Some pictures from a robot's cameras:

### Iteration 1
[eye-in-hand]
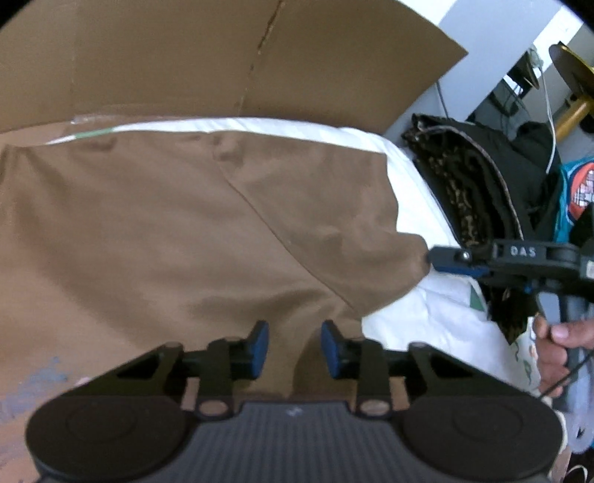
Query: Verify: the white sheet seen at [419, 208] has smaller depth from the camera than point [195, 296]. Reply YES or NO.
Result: NO

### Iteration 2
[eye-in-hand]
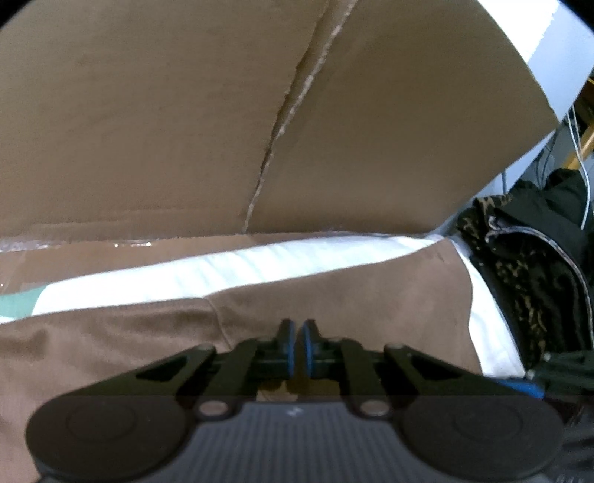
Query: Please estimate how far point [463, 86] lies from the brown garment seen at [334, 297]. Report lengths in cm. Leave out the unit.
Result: 17.1
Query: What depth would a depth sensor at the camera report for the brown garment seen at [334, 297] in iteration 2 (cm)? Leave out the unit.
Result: 17.9

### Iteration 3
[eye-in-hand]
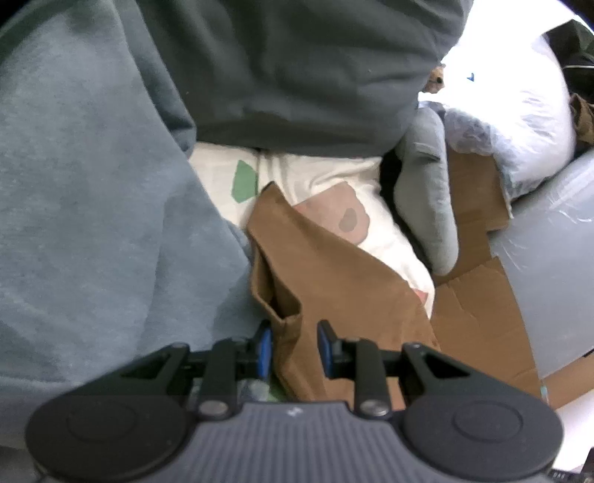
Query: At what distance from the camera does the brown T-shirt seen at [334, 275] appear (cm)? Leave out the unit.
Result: 26.6
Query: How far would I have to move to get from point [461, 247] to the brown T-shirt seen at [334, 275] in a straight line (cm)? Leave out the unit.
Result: 42.4
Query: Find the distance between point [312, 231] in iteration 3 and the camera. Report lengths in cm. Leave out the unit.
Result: 27.0
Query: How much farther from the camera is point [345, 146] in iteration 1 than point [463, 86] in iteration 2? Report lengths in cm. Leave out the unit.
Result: 17.8
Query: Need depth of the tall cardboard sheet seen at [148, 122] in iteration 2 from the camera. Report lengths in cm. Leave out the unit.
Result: 12.4
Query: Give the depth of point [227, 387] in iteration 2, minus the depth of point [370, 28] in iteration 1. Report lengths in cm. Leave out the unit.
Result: -14.2
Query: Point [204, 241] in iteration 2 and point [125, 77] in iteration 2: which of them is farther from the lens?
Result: point [204, 241] in iteration 2
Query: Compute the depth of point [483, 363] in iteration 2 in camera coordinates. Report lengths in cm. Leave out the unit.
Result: 19.7
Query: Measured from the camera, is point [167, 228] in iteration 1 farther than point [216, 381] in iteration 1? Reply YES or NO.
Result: YES
